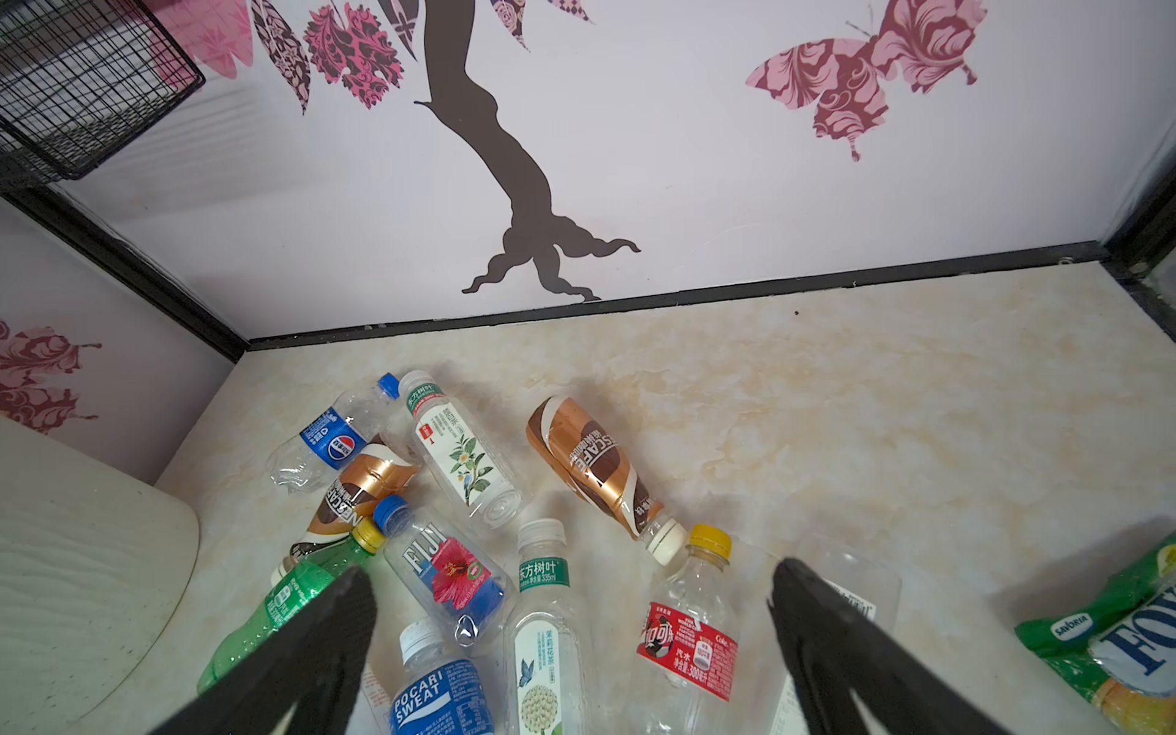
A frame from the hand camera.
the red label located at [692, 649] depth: 25.9 centimeters.
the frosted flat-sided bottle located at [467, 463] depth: 37.9 centimeters.
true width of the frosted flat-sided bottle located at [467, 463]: 5.9 centimeters.
